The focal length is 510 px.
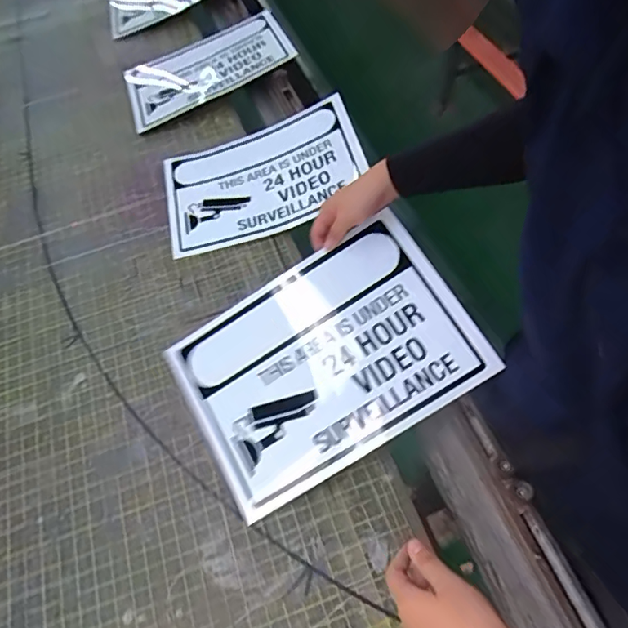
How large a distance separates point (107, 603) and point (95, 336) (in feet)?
1.203

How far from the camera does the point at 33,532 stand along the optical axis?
61.8 centimetres

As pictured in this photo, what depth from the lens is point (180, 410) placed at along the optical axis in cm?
69.5

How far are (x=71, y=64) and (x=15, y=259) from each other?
535 millimetres

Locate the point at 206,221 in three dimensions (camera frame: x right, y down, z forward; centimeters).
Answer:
(-18.6, -15.9, 87.9)

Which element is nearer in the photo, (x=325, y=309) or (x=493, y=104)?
(x=325, y=309)

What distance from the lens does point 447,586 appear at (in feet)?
1.240

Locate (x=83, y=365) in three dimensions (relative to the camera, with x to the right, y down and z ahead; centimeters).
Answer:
(-34.0, 7.6, 74.8)

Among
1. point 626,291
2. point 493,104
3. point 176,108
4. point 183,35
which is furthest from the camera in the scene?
point 493,104

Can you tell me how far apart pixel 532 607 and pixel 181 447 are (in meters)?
0.441

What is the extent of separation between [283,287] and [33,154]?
66.8 cm

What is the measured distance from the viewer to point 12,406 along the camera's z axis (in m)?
0.715

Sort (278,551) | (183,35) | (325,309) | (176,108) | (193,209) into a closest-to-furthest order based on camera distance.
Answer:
(278,551)
(325,309)
(193,209)
(176,108)
(183,35)

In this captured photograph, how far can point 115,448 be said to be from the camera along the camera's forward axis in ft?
2.209

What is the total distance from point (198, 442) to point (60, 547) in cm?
19.8

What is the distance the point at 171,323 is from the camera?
777mm

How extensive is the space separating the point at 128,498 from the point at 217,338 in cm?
22.8

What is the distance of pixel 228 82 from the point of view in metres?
1.014

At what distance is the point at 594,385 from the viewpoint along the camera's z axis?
286 millimetres

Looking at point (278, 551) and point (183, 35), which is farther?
point (183, 35)

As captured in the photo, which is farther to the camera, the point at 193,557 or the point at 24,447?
the point at 24,447

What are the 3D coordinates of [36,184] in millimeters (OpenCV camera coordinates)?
(-529, -246, 963)

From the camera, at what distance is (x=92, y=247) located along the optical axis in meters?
0.874
